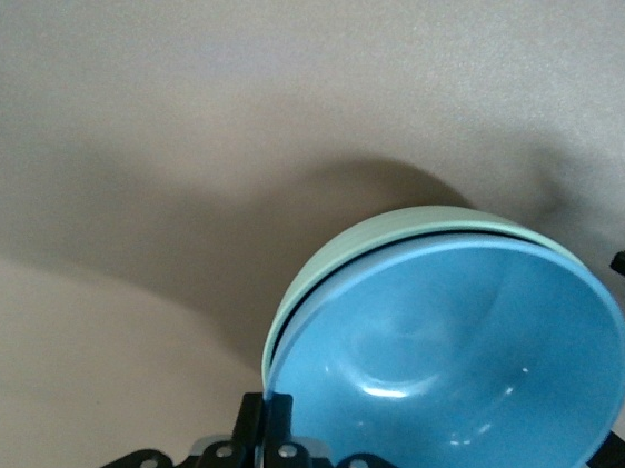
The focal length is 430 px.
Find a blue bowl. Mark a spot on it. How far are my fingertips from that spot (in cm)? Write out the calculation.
Where the fingertips would meet: at (266, 434), depth ≈ 16.4 cm
Blue bowl: at (464, 358), depth ≈ 19.9 cm
Forward = object depth - fingertip depth = 19.9 - 16.4 = 3.5 cm
Right of the fingertips ≈ 8.9 cm
Down from the fingertips ≈ -2.2 cm
Distance = sqrt(forward^2 + right^2 + down^2) = sqrt(3.5^2 + 8.9^2 + (-2.2)^2) = 9.8 cm
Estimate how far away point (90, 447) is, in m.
0.277
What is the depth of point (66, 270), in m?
0.212
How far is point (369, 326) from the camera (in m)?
0.194
